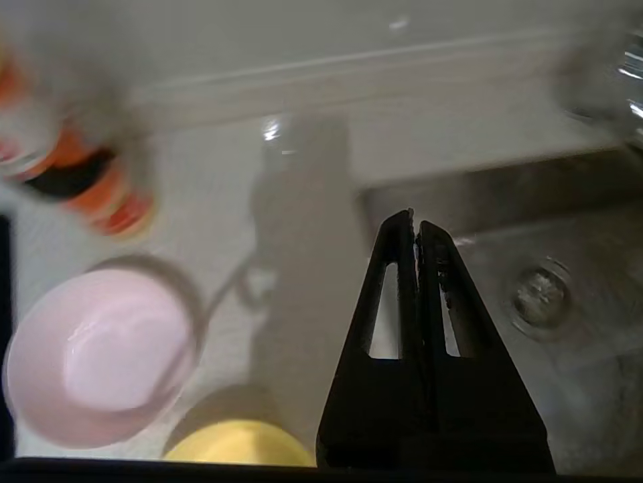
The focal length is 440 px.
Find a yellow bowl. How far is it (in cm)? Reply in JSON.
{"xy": [240, 446], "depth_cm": 30.9}
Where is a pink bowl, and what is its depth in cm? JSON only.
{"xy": [100, 355], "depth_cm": 32.5}
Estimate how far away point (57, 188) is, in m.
0.236
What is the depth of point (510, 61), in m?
0.428
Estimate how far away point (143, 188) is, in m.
0.329
